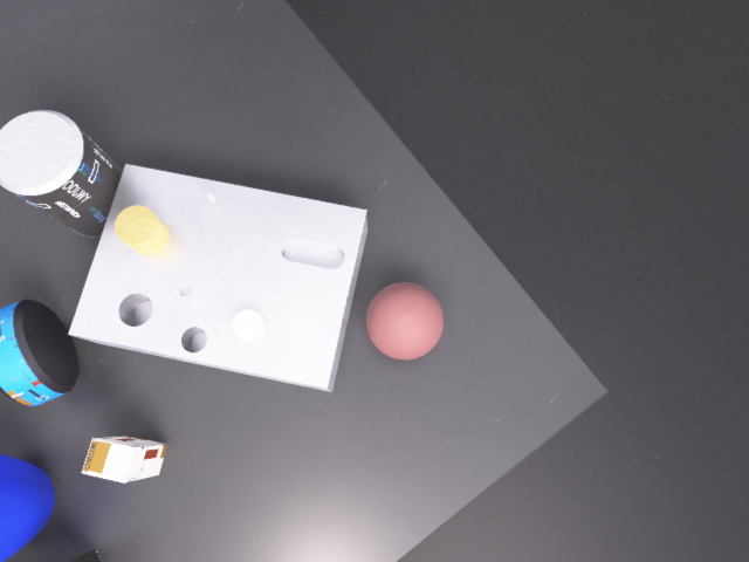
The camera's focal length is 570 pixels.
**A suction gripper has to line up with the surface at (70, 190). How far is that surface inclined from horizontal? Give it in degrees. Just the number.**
90

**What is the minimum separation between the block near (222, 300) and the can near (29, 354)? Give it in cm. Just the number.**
2

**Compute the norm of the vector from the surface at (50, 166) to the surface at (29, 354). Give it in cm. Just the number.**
15

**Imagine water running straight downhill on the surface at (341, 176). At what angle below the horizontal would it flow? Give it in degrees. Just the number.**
0

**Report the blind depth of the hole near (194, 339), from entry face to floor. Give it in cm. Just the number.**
3

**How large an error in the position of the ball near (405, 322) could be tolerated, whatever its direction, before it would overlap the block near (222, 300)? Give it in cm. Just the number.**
2

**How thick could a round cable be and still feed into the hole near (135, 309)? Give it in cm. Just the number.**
3

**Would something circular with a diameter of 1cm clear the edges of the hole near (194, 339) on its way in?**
Yes.

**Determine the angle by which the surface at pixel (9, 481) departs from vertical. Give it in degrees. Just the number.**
4

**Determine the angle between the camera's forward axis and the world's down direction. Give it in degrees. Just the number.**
14

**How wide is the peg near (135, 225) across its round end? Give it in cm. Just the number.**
3

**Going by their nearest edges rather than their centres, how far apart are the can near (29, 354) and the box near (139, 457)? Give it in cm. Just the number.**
5

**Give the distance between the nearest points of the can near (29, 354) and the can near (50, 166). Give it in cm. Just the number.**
7

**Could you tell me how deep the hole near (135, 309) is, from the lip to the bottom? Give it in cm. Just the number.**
3

